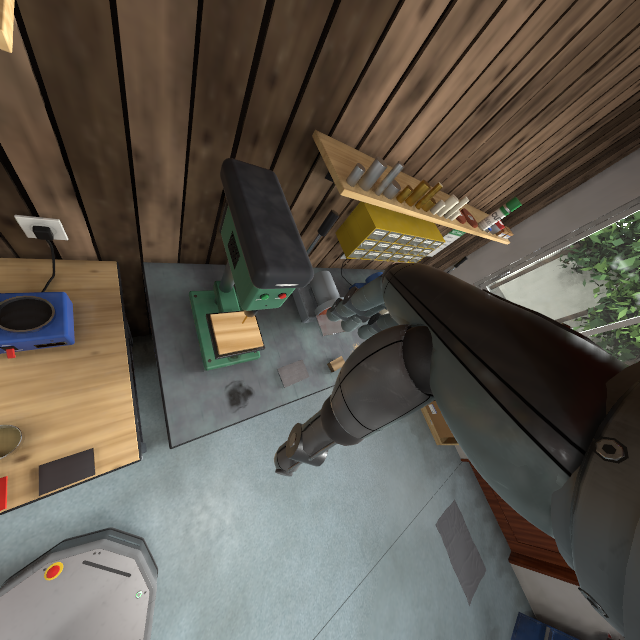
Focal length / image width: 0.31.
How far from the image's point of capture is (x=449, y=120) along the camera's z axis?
2.680ft

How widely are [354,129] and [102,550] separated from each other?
1.83 meters

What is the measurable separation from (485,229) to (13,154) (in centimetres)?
178.4

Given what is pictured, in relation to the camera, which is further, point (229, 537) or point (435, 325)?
point (229, 537)

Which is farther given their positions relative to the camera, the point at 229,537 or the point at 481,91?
the point at 229,537

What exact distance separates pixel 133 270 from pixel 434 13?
49.02 inches

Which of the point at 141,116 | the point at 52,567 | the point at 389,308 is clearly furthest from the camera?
the point at 52,567

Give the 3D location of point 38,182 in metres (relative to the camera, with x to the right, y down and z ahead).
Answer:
(-0.710, -0.347, 0.575)

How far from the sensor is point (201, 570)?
120.8 cm

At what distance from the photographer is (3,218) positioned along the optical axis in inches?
24.45

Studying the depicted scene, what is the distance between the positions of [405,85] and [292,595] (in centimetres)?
245.4

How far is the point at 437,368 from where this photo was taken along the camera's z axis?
73mm

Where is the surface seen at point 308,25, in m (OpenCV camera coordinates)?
(-0.025, -0.631, 0.488)

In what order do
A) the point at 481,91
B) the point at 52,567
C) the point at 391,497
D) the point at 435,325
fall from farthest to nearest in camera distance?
the point at 391,497 → the point at 52,567 → the point at 481,91 → the point at 435,325

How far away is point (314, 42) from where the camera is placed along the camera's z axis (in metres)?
0.52

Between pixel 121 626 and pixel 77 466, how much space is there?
820 mm

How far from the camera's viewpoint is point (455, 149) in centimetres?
95.3

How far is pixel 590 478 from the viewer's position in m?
0.04

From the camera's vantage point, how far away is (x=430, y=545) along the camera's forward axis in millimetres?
1956

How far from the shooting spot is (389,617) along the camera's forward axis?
1.57 meters

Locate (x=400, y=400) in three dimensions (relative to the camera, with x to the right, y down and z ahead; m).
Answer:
(0.030, 0.030, 0.086)
